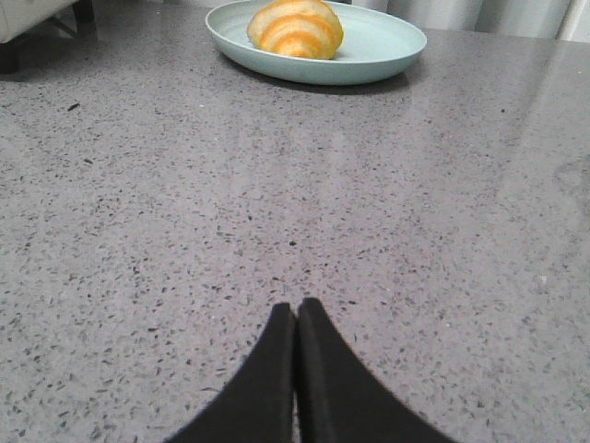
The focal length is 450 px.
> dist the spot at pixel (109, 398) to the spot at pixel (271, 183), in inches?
5.5 inches
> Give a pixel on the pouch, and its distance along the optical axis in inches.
can't see any pouch
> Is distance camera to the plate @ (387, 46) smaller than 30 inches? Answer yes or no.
yes
